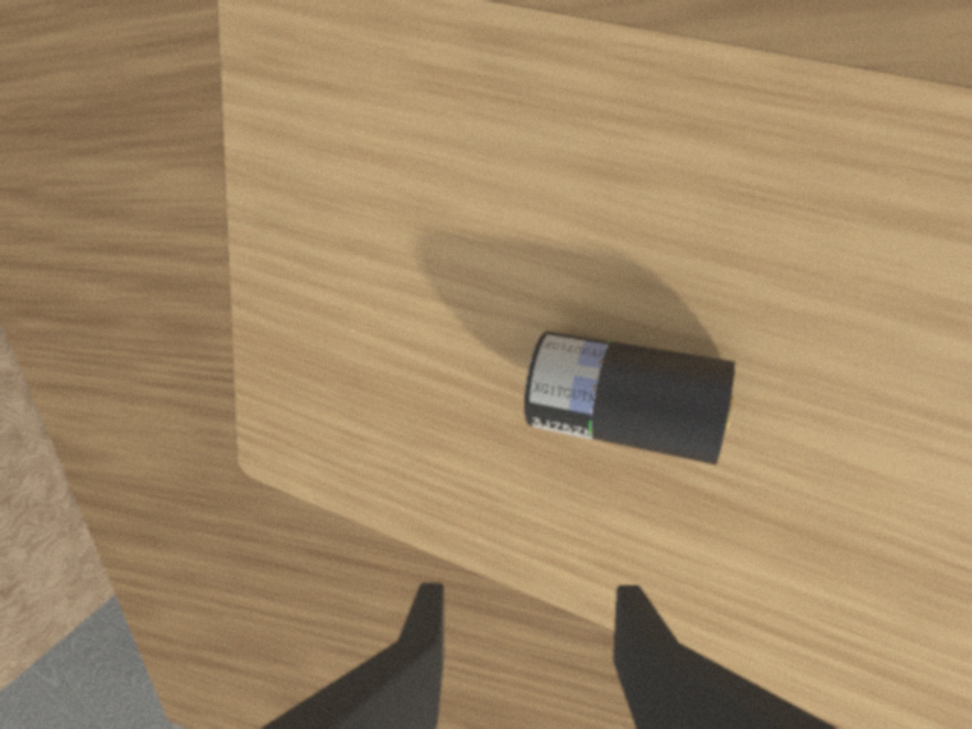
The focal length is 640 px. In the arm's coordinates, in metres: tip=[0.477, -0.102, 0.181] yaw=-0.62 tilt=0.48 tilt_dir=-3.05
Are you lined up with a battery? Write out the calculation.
Battery: at (631, 395)
Spot straight below the gripper: (615, 410)
Offset right in the image ≈ 0.004 m
Offset up in the image ≈ 0.005 m
Image right, in the arm's axes = (cos(yaw), sin(yaw)) = (cos(-0.62), sin(-0.62)) = (0.814, -0.581)
Image up, in the arm's axes = (-sin(yaw), cos(yaw)) = (0.581, 0.814)
Move = offset right * image right + offset up * image up = 0.004 * (0.814, -0.581) + 0.005 * (0.581, 0.814) = (0.006, 0.002) m
New position = tip + move = (0.477, -0.102) + (0.006, 0.002) = (0.483, -0.100) m
Length of the move = sqrt(0.006^2 + 0.002^2) = 0.006 m
Lined up (within 0.02 m)? 0.006 < 0.02, so yes
